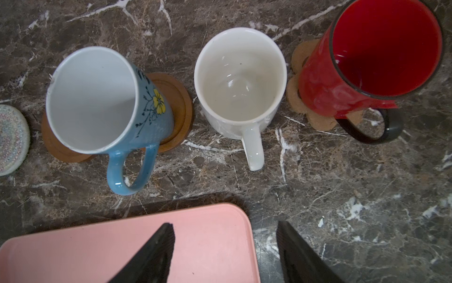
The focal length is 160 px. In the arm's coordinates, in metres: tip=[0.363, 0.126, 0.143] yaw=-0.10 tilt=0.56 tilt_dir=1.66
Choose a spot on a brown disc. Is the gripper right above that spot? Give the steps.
Brown disc: at (170, 86)
Spot straight below the gripper: (234, 186)
Offset right in the picture: about -0.093 m
Offset up in the picture: about 0.134 m
Picture right, in the arm's axes = (cos(yaw), sin(yaw)) = (cos(-0.10), sin(-0.10)) = (0.995, -0.100)
Picture up, in the arm's axes = (-sin(yaw), cos(yaw)) = (0.100, 0.995)
Move = offset right * picture right + offset up * picture up = -0.093 * (0.995, -0.100) + 0.134 * (0.100, 0.995) = (-0.079, 0.143) m
Goal = tip + move = (0.363, 0.126) + (-0.079, 0.143) = (0.284, 0.269) m
Length of the move = sqrt((-0.079)^2 + 0.143^2) = 0.163 m
Lined up (within 0.02 m)? 0.163 >= 0.02, so no
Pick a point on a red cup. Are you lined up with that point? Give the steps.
Red cup: at (375, 56)
Spot straight below the gripper: (234, 186)
Offset right in the picture: about 0.159 m
Offset up in the picture: about 0.144 m
Picture right, in the arm's axes = (cos(yaw), sin(yaw)) = (cos(-0.10), sin(-0.10)) = (0.995, -0.100)
Picture up, in the arm's axes = (-sin(yaw), cos(yaw)) = (0.100, 0.995)
Move = offset right * picture right + offset up * picture up = 0.159 * (0.995, -0.100) + 0.144 * (0.100, 0.995) = (0.173, 0.127) m
Goal = tip + move = (0.363, 0.126) + (0.173, 0.127) = (0.536, 0.253) m
Length of the move = sqrt(0.173^2 + 0.127^2) = 0.215 m
Lined up (within 0.02 m)? 0.215 >= 0.02, so no
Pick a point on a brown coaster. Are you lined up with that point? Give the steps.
Brown coaster: at (66, 155)
Spot straight below the gripper: (234, 186)
Offset right in the picture: about -0.252 m
Offset up in the picture: about 0.041 m
Picture right, in the arm's axes = (cos(yaw), sin(yaw)) = (cos(-0.10), sin(-0.10)) = (0.995, -0.100)
Picture up, in the arm's axes = (-sin(yaw), cos(yaw)) = (0.100, 0.995)
Move = offset right * picture right + offset up * picture up = -0.252 * (0.995, -0.100) + 0.041 * (0.100, 0.995) = (-0.247, 0.066) m
Goal = tip + move = (0.363, 0.126) + (-0.247, 0.066) = (0.116, 0.192) m
Length of the move = sqrt((-0.247)^2 + 0.066^2) = 0.256 m
Lined up (within 0.02 m)? 0.256 >= 0.02, so no
